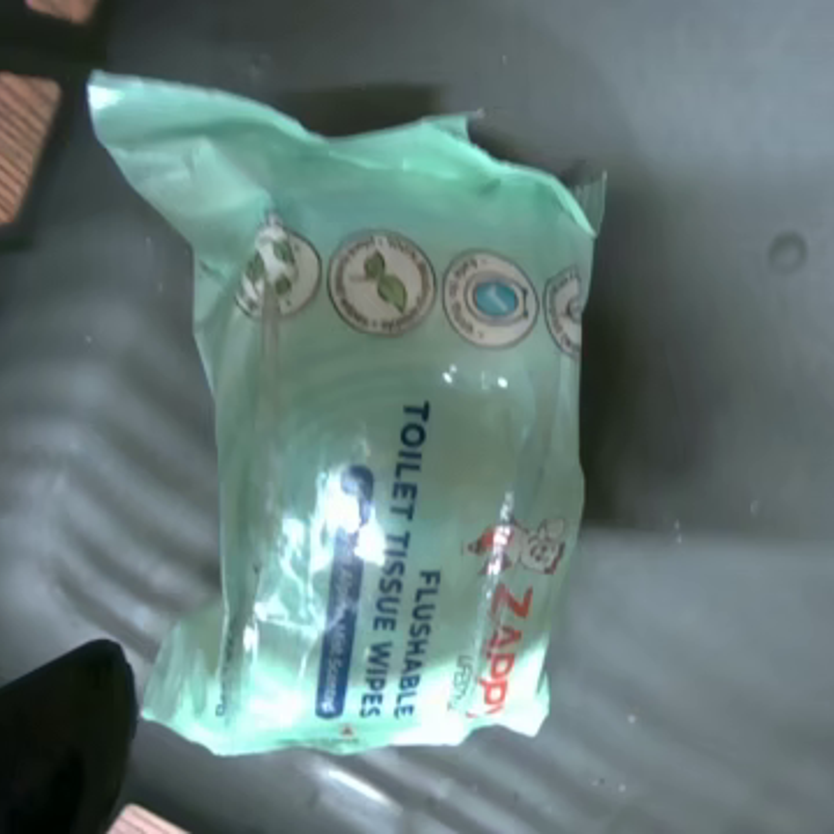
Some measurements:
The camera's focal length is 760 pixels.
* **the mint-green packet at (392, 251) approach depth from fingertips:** 1.3 in
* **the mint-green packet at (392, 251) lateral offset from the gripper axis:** Left 0.6 in
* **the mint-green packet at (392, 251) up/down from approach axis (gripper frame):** Up 1.9 in
